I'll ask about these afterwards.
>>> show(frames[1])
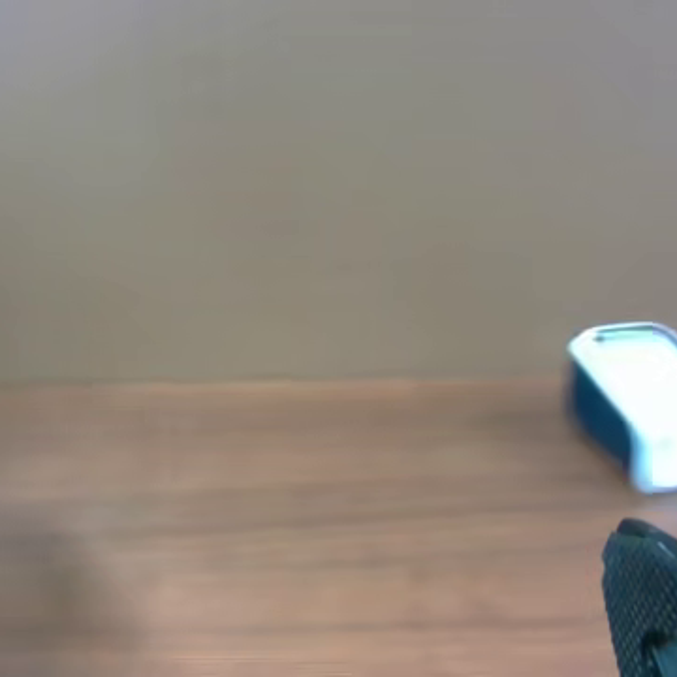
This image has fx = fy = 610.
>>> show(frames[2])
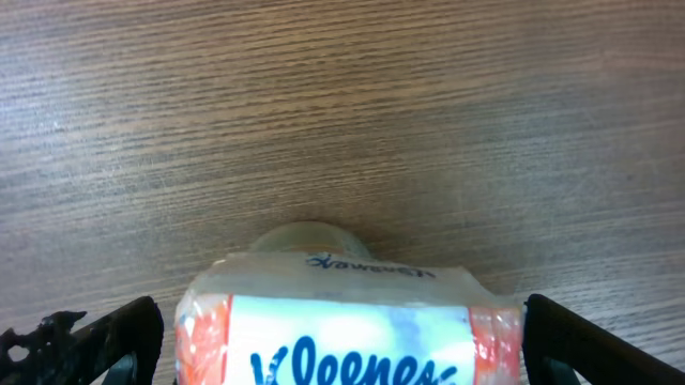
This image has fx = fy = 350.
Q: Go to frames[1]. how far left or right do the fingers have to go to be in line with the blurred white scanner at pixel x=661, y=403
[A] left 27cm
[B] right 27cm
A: [B] right 27cm
